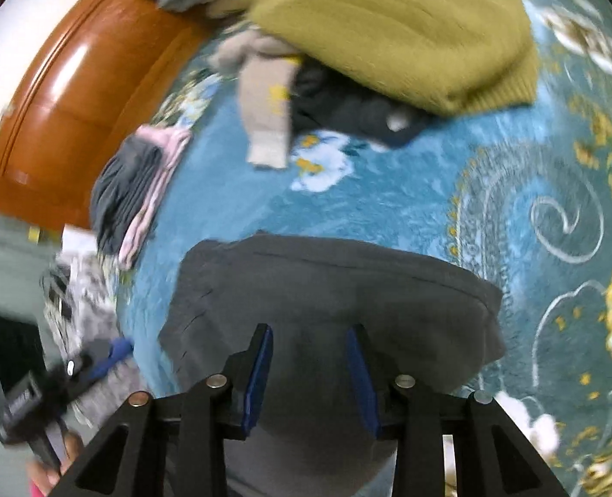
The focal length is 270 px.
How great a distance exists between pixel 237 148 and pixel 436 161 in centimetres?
30.8

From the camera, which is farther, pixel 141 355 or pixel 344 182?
pixel 141 355

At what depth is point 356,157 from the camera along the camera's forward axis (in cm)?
27.1

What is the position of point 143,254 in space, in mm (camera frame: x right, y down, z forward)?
(-356, 10, 504)

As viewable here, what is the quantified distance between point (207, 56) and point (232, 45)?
0.51 metres

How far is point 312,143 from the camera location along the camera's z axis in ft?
1.03

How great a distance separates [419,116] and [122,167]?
57.5cm

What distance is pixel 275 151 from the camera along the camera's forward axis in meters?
0.33

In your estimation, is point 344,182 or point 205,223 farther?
point 205,223

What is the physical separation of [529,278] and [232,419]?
217 millimetres

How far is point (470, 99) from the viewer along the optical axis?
0.20m

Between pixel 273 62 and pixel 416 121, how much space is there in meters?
0.19

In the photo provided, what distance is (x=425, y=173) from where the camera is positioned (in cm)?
22.4

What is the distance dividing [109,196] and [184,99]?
0.38 metres

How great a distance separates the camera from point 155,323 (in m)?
0.42

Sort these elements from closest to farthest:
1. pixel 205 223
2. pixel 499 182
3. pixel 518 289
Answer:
1. pixel 518 289
2. pixel 499 182
3. pixel 205 223

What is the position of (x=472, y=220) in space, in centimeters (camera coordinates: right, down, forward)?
(13.9, -2.5, 19.0)

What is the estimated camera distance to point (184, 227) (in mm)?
429

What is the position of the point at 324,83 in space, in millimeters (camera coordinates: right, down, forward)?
(20, -186, 258)

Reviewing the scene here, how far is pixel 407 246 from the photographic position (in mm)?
218

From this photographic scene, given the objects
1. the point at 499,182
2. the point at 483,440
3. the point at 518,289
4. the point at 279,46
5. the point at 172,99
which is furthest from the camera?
the point at 172,99

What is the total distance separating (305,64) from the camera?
0.26 m

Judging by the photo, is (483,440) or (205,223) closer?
(483,440)
